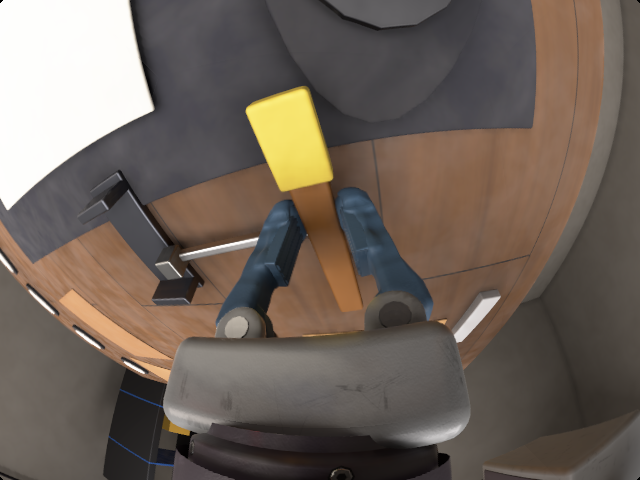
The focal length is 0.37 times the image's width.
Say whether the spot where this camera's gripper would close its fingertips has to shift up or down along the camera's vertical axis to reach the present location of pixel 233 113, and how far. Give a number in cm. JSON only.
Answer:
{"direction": "up", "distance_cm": 5.0}

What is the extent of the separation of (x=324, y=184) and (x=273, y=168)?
0.074ft

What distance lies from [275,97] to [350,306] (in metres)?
0.146

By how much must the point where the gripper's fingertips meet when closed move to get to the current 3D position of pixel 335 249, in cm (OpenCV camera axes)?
(0.8, 1.9, 0.6)

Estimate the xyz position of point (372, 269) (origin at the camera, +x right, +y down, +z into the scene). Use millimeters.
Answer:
(20, 11, 88)

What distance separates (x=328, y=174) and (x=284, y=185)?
0.062 ft

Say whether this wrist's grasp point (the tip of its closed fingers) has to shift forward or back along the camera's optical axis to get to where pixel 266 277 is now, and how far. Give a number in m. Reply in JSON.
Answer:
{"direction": "back", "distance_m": 0.029}

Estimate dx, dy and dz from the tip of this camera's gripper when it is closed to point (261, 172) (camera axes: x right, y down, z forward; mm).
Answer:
(-35, -25, 12)

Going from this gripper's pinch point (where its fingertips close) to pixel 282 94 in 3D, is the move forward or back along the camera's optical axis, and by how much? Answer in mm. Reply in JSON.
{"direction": "back", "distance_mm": 50}

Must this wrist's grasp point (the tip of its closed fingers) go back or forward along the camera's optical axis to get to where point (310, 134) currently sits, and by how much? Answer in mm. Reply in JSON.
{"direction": "back", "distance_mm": 40}

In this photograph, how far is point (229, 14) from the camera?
0.228 ft

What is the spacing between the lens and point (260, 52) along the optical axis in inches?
3.34

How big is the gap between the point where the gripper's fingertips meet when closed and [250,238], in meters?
0.061

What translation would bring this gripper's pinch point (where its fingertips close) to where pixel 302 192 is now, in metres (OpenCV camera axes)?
(-0.008, -0.006, -0.019)

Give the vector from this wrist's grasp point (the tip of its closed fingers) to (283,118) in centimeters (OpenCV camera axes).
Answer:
(-1.4, -2.9, -4.5)

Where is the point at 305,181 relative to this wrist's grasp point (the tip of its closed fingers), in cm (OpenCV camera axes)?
(-0.7, -1.0, -2.5)

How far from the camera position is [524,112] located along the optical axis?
0.091 m

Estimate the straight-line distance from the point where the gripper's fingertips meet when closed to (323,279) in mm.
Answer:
93

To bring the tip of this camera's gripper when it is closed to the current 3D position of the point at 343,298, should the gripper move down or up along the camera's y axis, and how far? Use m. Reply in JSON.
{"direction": "down", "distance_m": 0.055}

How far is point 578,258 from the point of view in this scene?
109.8 centimetres
